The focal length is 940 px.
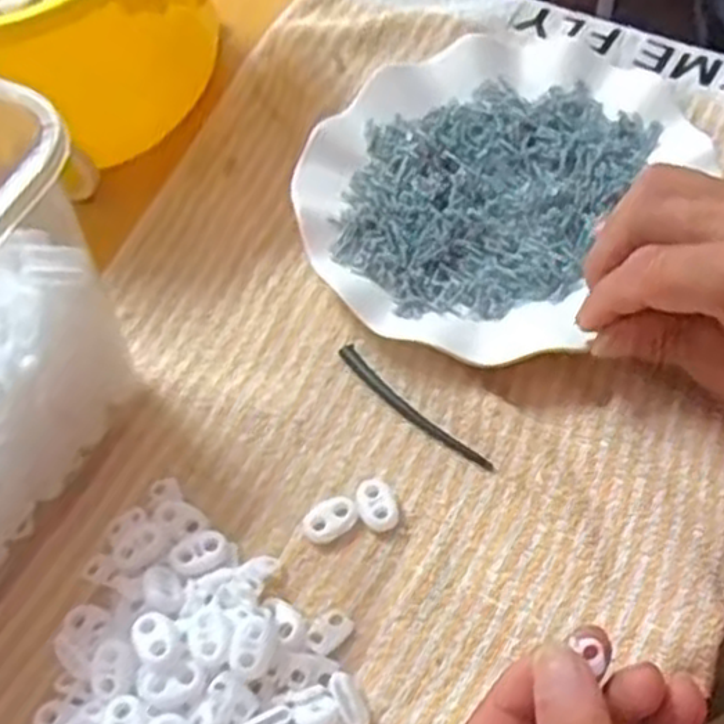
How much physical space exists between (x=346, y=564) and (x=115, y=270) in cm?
19.2

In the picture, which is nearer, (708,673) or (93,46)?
(708,673)

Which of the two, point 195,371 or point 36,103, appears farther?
point 195,371

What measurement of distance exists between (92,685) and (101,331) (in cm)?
13.1

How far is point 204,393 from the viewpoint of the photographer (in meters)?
0.420

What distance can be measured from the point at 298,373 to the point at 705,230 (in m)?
0.182

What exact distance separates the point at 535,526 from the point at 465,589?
0.037 meters

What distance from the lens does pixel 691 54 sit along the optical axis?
490 millimetres

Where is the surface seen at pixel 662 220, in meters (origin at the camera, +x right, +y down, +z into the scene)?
(0.112, -0.053, 0.347)

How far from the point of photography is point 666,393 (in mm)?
378

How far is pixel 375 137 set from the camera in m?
0.468

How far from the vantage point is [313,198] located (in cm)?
44.1

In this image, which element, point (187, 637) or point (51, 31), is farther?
point (51, 31)

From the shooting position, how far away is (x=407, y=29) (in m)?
0.524

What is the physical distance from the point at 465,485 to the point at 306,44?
0.883ft

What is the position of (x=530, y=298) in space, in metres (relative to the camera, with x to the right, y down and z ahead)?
(0.075, -0.028, 0.412)

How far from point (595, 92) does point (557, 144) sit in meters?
0.037

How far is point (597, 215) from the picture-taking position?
1.386ft

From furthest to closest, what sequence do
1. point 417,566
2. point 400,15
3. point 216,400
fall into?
point 400,15 > point 216,400 > point 417,566

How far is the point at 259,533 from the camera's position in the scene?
0.383 meters

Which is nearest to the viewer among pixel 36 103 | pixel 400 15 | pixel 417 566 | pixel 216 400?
pixel 36 103

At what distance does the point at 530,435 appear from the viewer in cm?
37.9

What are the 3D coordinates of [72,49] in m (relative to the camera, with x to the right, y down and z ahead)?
(-0.120, -0.130, 0.432)
